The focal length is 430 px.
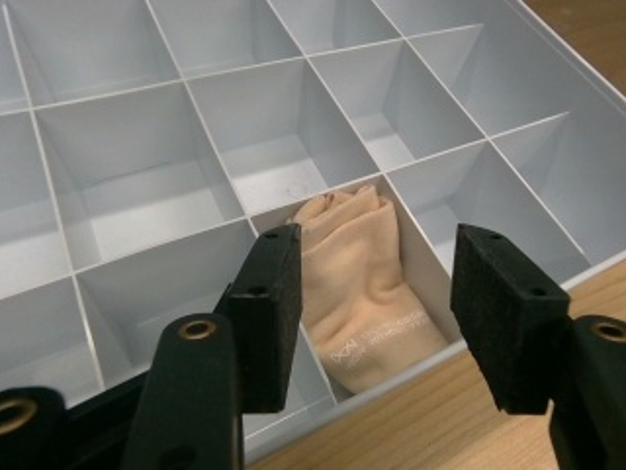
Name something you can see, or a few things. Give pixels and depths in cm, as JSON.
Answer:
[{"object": "pale grey plastic divider tray", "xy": [611, 187], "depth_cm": 20.8}]

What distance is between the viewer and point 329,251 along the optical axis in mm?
163

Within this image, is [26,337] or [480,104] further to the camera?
[480,104]

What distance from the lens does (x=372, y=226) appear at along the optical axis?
0.171 m

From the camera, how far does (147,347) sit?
0.189 meters

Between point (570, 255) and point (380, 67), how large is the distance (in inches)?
5.64

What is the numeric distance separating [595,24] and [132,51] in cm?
39.5

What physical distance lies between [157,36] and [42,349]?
155mm

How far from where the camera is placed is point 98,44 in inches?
9.50

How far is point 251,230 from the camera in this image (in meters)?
0.162

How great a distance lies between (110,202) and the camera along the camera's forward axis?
0.223 m

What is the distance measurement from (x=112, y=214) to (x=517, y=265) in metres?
0.199

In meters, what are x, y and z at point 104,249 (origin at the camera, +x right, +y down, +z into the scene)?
(-0.100, 0.007, 0.210)

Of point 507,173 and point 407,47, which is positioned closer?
point 507,173

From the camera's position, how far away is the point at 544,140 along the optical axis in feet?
0.754

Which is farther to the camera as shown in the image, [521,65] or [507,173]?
[521,65]

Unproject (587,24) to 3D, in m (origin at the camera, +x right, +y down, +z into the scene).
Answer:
(0.252, -0.193, 0.371)

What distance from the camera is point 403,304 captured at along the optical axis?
183 mm
